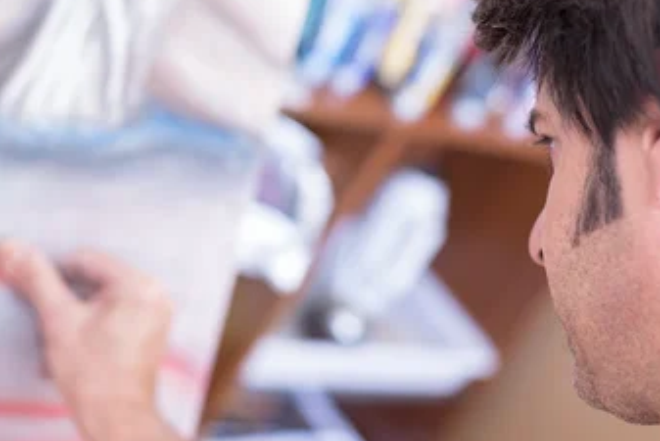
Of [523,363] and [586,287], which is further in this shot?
[523,363]

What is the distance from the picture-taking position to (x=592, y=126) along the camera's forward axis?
78 centimetres

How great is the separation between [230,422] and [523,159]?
68cm

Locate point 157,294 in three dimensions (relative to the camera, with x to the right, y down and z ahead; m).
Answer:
(-0.17, 0.07, 1.01)

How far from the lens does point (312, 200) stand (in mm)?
1407

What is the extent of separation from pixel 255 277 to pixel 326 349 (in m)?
0.25

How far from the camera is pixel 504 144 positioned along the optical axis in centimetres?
154

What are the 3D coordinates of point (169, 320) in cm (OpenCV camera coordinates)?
(-16, 10, 103)

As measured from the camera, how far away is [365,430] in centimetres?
209

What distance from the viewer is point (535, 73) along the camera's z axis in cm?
82

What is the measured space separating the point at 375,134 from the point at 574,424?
2.82 feet

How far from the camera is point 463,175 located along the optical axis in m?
1.93

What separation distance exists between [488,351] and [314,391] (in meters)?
0.36

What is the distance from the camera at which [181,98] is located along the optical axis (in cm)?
96

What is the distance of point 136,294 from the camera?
0.99 meters

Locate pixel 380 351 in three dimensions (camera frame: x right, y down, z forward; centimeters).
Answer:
(8, 21, 166)

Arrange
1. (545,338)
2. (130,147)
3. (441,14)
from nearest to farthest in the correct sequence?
(130,147) → (441,14) → (545,338)

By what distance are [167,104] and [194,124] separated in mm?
41

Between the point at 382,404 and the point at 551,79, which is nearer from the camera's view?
the point at 551,79

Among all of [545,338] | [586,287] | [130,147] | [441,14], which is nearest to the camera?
[586,287]

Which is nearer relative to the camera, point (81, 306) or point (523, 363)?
point (81, 306)

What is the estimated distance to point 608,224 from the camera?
771 mm

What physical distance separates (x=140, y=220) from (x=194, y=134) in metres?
0.10
